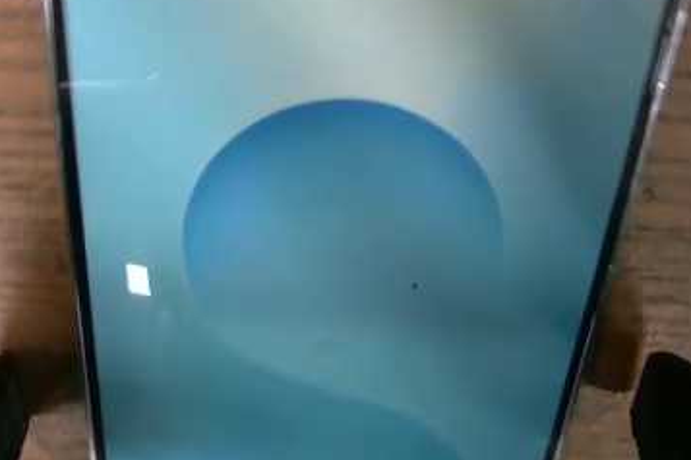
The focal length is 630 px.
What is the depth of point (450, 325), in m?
0.094
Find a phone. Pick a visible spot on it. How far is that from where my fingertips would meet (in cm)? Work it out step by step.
Where the fingertips would meet: at (328, 387), depth ≈ 9.5 cm
Phone: at (364, 31), depth ≈ 7.8 cm
Ahead = object depth - fingertip depth = 7.8 - 9.5 = -1.7 cm
Right of the fingertips ≈ 0.5 cm
Down from the fingertips ≈ -5.0 cm
Straight-line distance = sqrt(ahead^2 + right^2 + down^2) = sqrt((-1.7)^2 + 0.5^2 + (-5.0)^2) = 5.3 cm
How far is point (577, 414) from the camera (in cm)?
10.3
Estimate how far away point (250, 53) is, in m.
0.078
